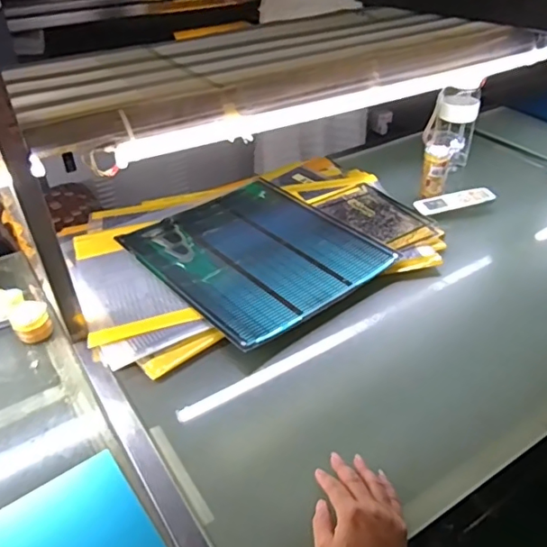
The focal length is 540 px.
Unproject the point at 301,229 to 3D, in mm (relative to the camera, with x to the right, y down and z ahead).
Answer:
(55, -83, 1028)

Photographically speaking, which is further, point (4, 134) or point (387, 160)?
point (387, 160)

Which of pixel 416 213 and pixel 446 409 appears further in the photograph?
pixel 416 213

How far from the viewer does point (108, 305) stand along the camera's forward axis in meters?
0.85

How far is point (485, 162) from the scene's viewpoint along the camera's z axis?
4.948 ft

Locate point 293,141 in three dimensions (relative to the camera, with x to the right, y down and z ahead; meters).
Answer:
(0.074, -0.462, 1.929)

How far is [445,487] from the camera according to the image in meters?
0.61

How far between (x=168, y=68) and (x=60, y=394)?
1.655ft

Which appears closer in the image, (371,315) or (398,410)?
(398,410)

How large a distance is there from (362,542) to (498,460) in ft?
0.71

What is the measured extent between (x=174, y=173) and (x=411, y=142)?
1002 mm

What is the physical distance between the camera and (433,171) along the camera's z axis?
107.8cm

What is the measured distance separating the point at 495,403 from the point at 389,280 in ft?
0.90

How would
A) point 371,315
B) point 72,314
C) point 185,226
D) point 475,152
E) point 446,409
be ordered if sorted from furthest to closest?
point 475,152
point 371,315
point 185,226
point 72,314
point 446,409

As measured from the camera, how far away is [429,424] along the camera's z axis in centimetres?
69.6

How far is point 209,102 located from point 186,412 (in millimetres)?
569

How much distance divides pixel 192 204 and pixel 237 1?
1310 mm

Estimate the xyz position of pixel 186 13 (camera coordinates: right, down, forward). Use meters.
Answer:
(-0.323, -0.983, 2.116)

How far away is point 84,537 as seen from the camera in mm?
576

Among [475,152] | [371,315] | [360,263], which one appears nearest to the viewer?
[360,263]

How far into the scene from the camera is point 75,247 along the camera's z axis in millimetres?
991

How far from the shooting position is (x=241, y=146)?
2.06 metres

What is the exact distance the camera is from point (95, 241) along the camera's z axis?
3.279 feet
